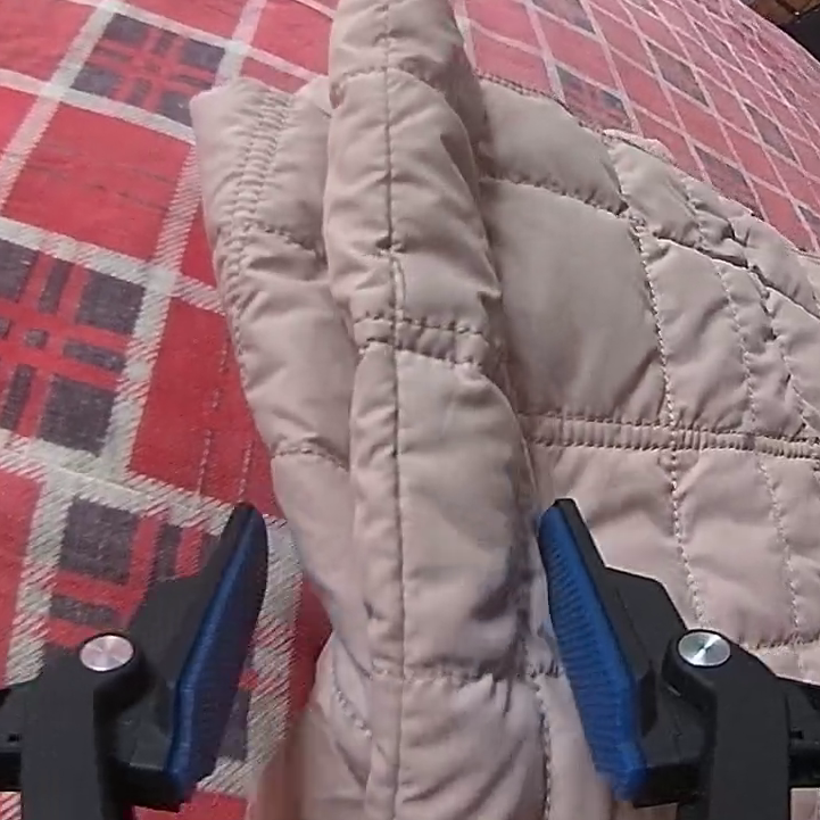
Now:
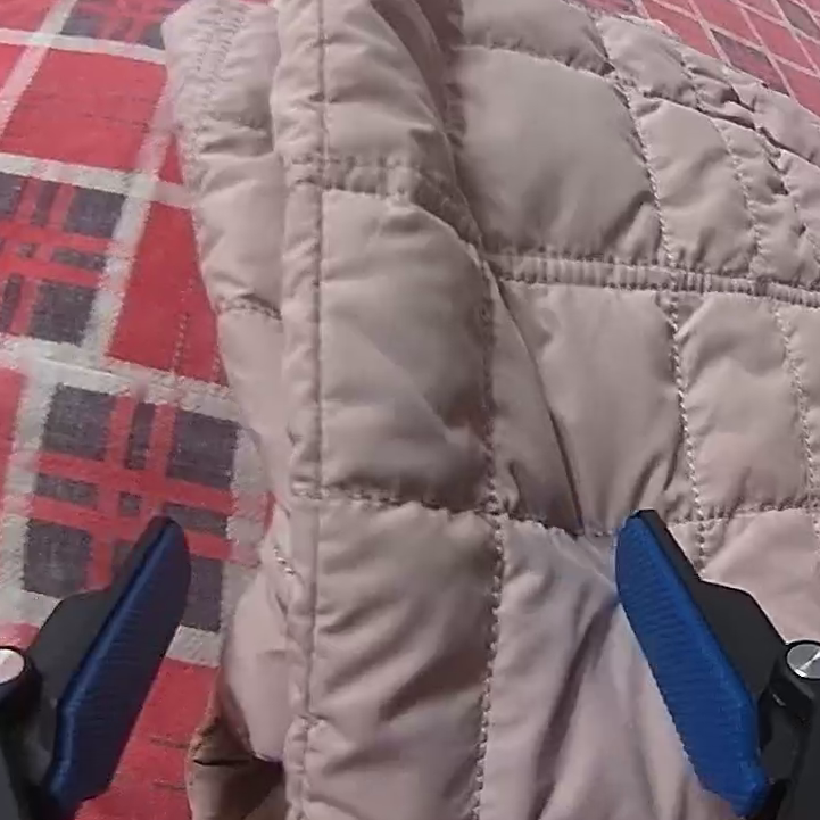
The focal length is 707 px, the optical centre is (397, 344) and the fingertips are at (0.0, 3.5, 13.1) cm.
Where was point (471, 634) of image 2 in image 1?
[531, 791]
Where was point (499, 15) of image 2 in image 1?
[526, 145]
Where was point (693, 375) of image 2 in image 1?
[690, 529]
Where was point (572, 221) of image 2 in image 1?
[588, 381]
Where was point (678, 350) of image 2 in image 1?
[676, 506]
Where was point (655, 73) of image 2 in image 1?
[664, 211]
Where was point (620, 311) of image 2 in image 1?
[625, 470]
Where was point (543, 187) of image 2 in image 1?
[564, 345]
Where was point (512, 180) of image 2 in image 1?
[539, 339]
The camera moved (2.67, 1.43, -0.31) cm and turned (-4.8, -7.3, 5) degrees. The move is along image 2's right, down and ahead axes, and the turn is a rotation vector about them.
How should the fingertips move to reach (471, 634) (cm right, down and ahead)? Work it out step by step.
In image 1: (531, 791)
Lens distortion: too large to triangulate
Depth by eye ≈ 9.6 cm
Right of the camera ≈ 1.1 cm
Down from the camera ≈ 4.2 cm
Offset = (right, down, depth) − fingertips = (1.1, 4.2, 9.6) − (0.0, 3.5, 13.1) = (1.1, 0.7, -3.5) cm
Would the fingertips close on that exact spot? maybe
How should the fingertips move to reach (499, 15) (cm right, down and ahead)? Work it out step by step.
In image 1: (526, 145)
Lens distortion: significant, but it mostly cancels in the depth
Corrected for the turn = (526, 145) rotated by (4.8, 7.3, -5) degrees = (605, 57)
Shift in x = 605 − 499 = 106 px
Pixels from centre = 605 − 397 = 208 px
Depth = (focal length × move right − pixels from centre × move ahead) / shift = (707 × 2.67 − 208 × (-0.31)) / 106 = (1887.69 − (-64.48)) / 106 = 1952.17 / 106 = 18.4 cm
Right of the camera ≈ 2.9 cm
Down from the camera ≈ -9.4 cm
Offset = (right, down, depth) − fingertips = (2.9, -9.4, 18.4) − (0.0, 3.5, 13.1) = (2.9, -12.9, 5.3) cm
Would the fingertips close on that exact spot? no
